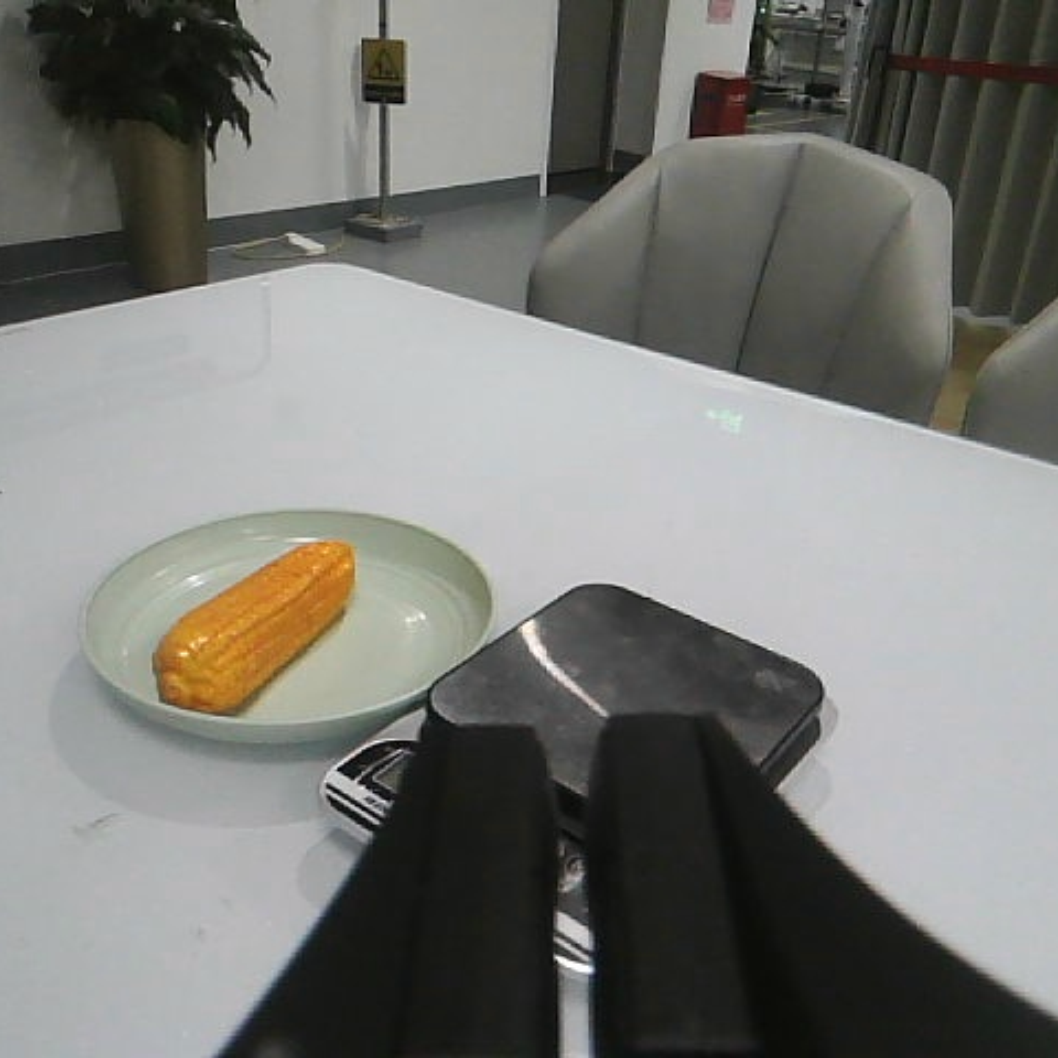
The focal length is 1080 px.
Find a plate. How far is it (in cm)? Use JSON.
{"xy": [417, 616], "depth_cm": 57.2}
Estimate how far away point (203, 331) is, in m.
0.980
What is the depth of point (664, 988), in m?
0.080
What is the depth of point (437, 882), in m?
0.089
